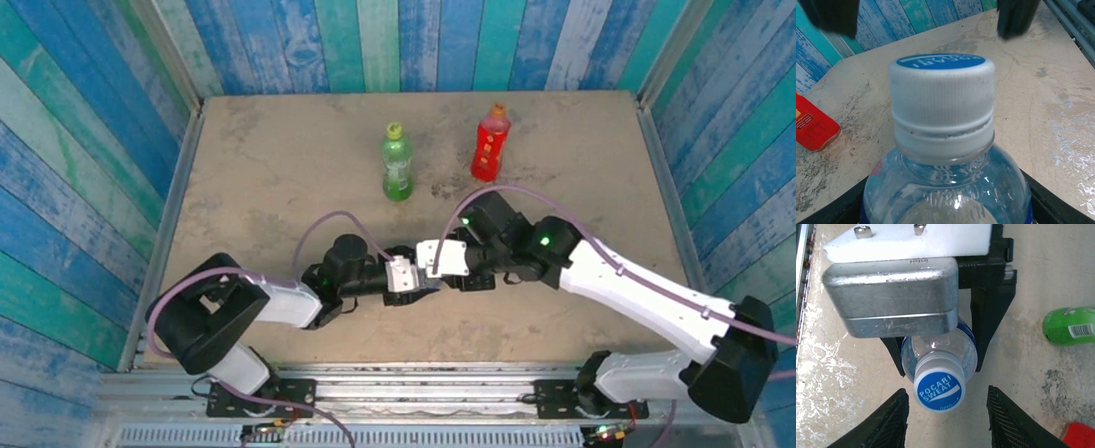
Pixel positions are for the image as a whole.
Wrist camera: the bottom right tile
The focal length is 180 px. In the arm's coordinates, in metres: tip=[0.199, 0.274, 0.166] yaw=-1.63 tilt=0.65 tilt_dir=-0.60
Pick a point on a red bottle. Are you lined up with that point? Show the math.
Red bottle: pixel (1078, 434)
Going straight down, the gripper lands at: (946, 395)
Gap right in the picture ≈ 0.290 m
Gap up in the picture ≈ -0.126 m
Picture right, in the arm's axes = (cos(yaw), sin(yaw)) = (cos(-1.63), sin(-1.63)) = (-0.059, -0.998)
Picture up, in the arm's axes = (-sin(yaw), cos(yaw)) = (0.998, -0.059)
Move = gap right · picture right + gap up · picture up = 0.290 · (-0.059, -0.998) + (-0.126) · (0.998, -0.059) = (-0.143, -0.282) m
New position = tip + move = (0.199, 0.274) + (-0.143, -0.282) = (0.056, -0.008) m
Length of the move = √((-0.143)² + (-0.282)²) = 0.316 m
Lined up (within 0.02 m)? 0.316 ≥ 0.02, so no
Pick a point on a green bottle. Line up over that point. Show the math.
Green bottle: pixel (1069, 324)
Going straight down, the gripper lands at: (946, 395)
Gap right in the picture ≈ 0.243 m
Gap up in the picture ≈ 0.058 m
Picture right, in the arm's axes = (cos(yaw), sin(yaw)) = (cos(-1.63), sin(-1.63)) = (-0.059, -0.998)
Picture up, in the arm's axes = (-sin(yaw), cos(yaw)) = (0.998, -0.059)
Move = gap right · picture right + gap up · picture up = 0.243 · (-0.059, -0.998) + 0.058 · (0.998, -0.059) = (0.044, -0.246) m
New position = tip + move = (0.199, 0.274) + (0.044, -0.246) = (0.243, 0.028) m
Length of the move = √(0.044² + (-0.246)²) = 0.250 m
Already lined up (within 0.02 m)? 0.250 ≥ 0.02, so no
